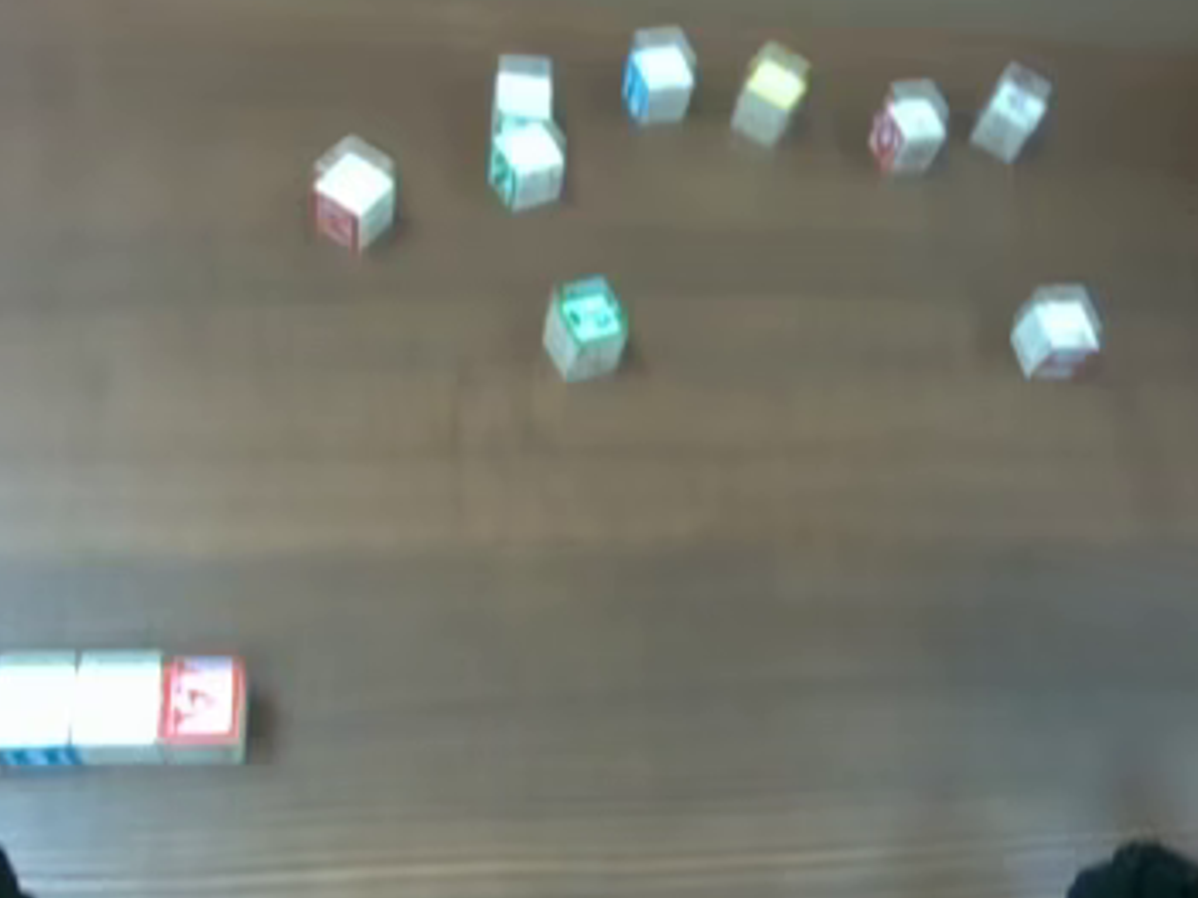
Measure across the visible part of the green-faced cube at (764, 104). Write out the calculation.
Real size: about 5.4 cm
Opposite edges: (747, 139), (790, 53)
Size in the image = sqrt((790 - 747)^2 + (139 - 53)^2) = 96 px
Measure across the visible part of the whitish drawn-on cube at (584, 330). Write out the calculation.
Real size: about 4.7 cm
Opposite edges: (569, 283), (599, 374)
Size in the image = sqrt((599 - 569)^2 + (374 - 283)^2) = 96 px
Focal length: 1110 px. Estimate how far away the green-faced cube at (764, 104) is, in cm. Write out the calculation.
Depth = focal length * real size / size in the image = 1110 * 5.4 / 96 = 62.4 cm
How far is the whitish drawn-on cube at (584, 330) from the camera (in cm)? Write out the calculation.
Depth = focal length * real size / size in the image = 1110 * 4.7 / 96 = 54.3 cm
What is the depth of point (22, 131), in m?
0.574
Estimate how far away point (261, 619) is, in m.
0.470
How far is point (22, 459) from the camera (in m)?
0.486
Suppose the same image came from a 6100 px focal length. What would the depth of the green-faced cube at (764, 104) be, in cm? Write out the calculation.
Depth = focal length * real size / size in the image = 6100 * 5.4 / 96 = 343.1 cm
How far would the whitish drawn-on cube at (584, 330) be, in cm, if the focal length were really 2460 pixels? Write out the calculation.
Depth = focal length * real size / size in the image = 2460 * 4.7 / 96 = 120.4 cm
